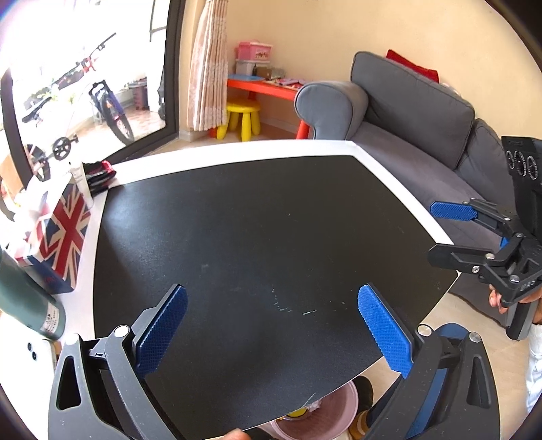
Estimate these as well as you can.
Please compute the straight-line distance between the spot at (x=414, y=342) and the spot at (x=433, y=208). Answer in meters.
0.188 meters

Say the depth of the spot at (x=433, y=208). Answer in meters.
0.184 meters

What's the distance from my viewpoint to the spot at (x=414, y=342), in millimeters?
60 millimeters

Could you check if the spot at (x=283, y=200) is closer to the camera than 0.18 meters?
no

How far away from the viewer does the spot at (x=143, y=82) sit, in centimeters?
149.1 centimeters

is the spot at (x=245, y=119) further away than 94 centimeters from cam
yes

